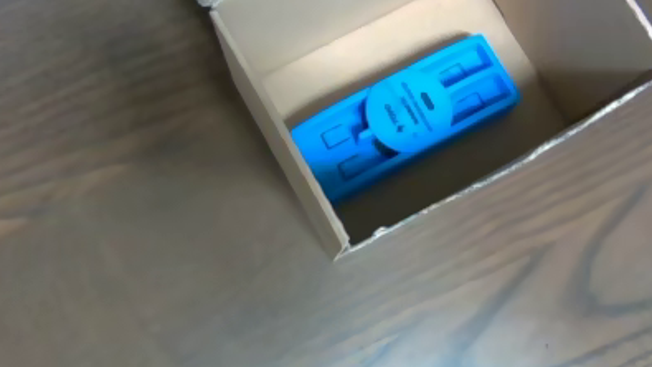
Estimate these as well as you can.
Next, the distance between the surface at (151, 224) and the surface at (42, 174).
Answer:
That's roughly 7.9 cm.
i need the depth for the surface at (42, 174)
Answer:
Roughly 34.7 cm.
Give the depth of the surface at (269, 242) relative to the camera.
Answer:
It's 34.4 cm away.
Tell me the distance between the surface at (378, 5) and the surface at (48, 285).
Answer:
It's about 27.9 cm.
